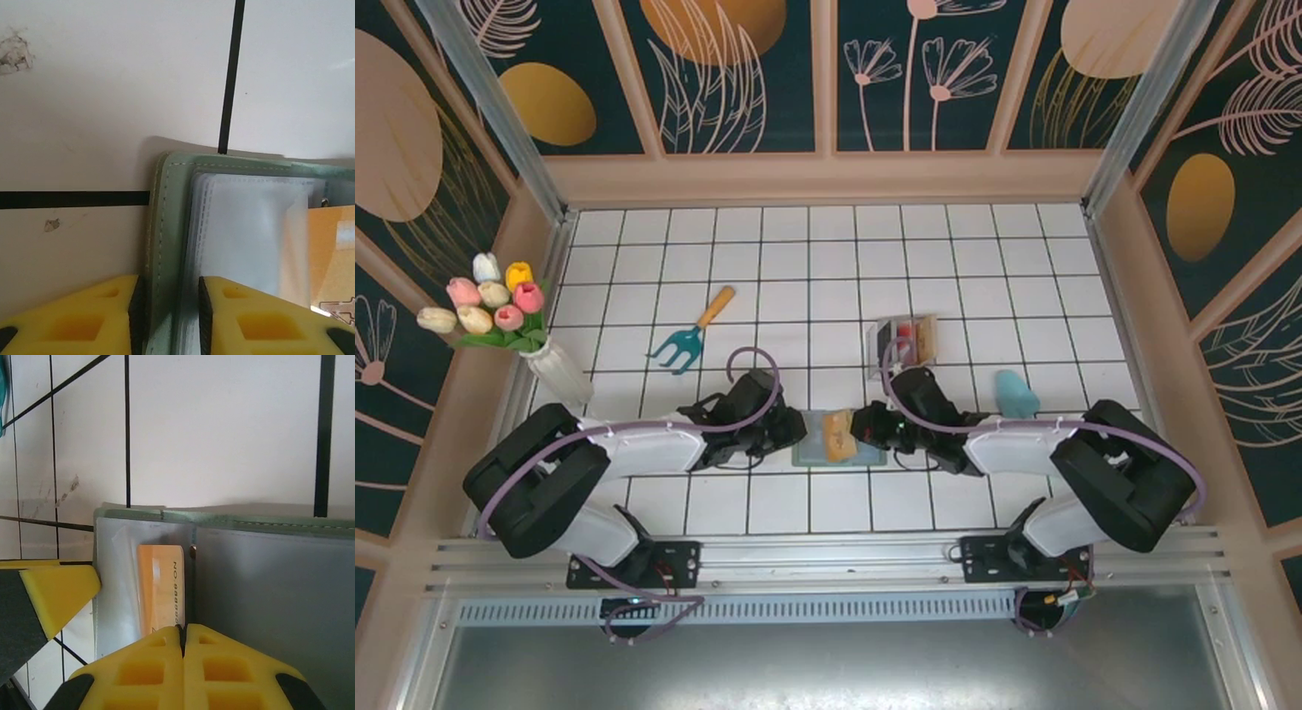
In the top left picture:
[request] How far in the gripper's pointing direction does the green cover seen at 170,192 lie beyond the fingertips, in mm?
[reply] 8 millimeters.
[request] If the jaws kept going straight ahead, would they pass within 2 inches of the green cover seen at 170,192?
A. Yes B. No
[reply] A
